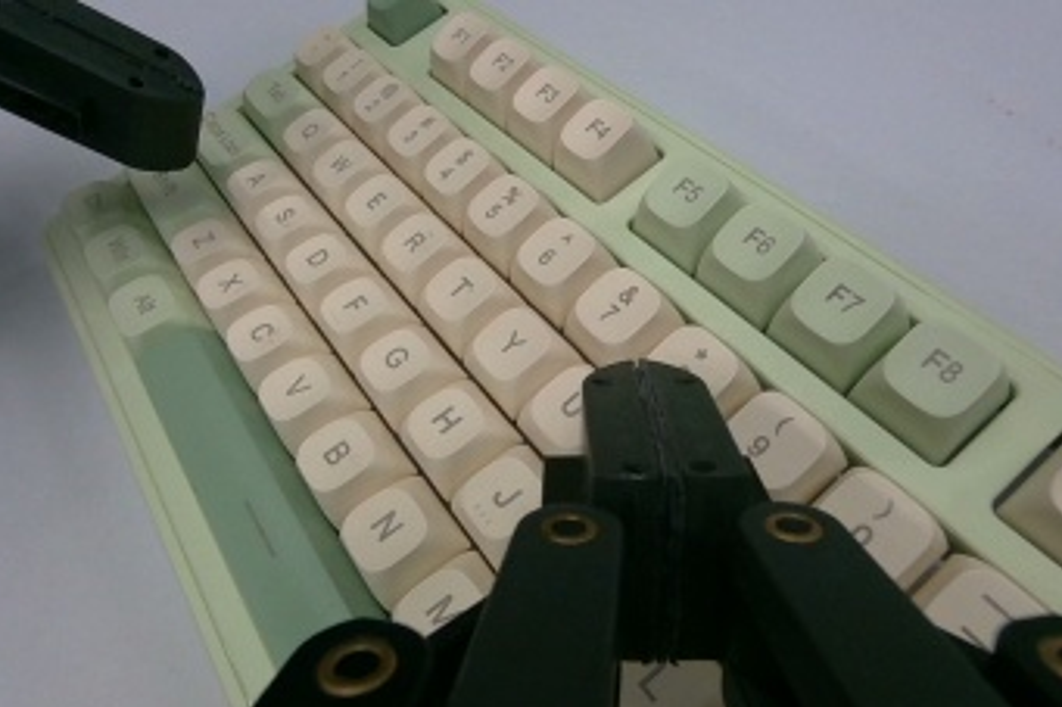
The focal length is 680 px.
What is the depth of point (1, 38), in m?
0.130
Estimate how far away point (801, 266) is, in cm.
11.8
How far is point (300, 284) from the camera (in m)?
0.148
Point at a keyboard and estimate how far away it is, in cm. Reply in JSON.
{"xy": [450, 232], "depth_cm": 14.8}
